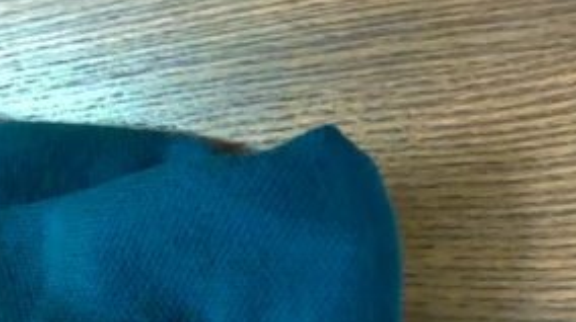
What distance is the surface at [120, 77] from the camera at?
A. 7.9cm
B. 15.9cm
B
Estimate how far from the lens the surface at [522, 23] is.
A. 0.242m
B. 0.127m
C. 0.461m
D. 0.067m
B
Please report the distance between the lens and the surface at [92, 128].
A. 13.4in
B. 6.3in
B
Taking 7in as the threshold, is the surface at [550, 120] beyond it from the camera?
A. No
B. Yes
A
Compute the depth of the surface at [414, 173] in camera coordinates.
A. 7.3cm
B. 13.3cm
B
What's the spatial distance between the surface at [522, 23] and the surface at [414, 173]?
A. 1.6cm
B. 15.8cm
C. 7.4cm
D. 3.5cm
D
